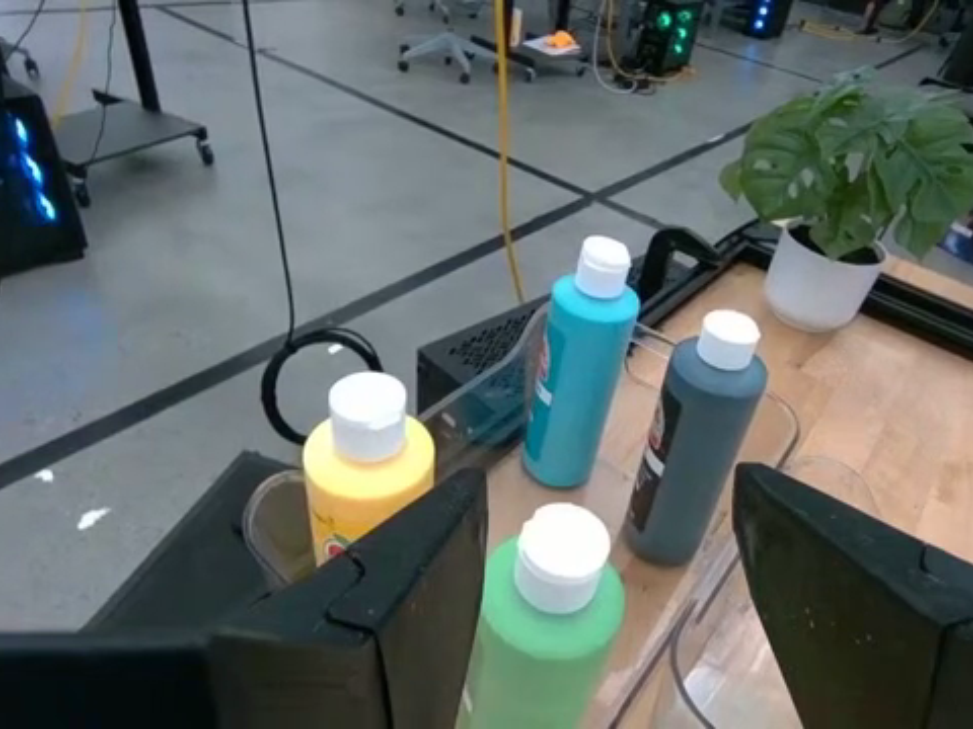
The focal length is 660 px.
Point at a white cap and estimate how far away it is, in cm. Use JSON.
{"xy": [564, 539], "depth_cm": 19.6}
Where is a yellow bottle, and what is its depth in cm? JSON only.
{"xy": [369, 448], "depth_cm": 23.3}
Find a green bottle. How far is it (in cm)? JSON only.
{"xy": [554, 590], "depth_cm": 19.4}
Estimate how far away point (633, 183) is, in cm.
313.7
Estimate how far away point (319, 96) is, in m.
3.498
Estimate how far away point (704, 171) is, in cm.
341.0
